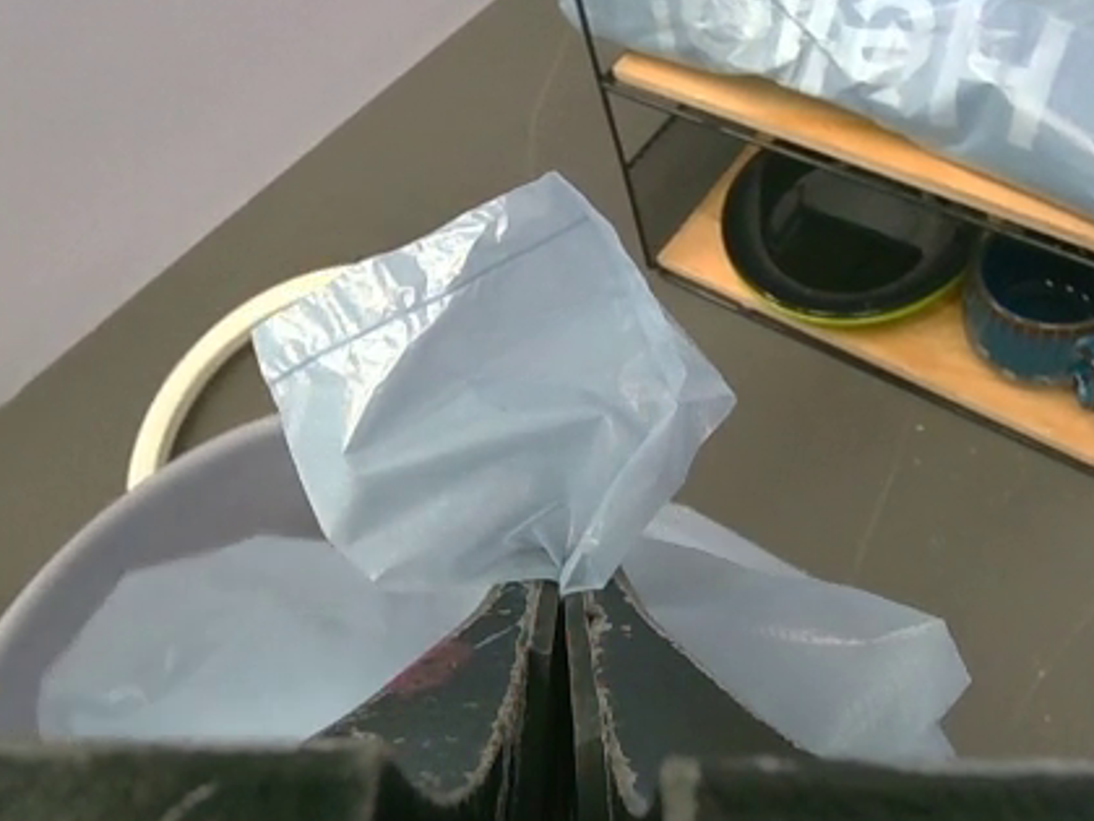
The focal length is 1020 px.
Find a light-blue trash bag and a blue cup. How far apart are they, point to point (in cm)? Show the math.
Light-blue trash bag: at (496, 402), depth ≈ 11.4 cm
Blue cup: at (1051, 321), depth ≈ 49.2 cm
Gap in the image plane ≈ 23.7 cm
Depth gap = 49.2 − 11.4 = 37.8 cm
Straight-line distance = √(gap in the image plane² + depth gap²) = √(23.7² + 37.8²) = 44.6 cm
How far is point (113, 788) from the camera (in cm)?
3.2
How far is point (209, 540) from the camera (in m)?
0.330
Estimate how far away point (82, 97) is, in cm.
71.0
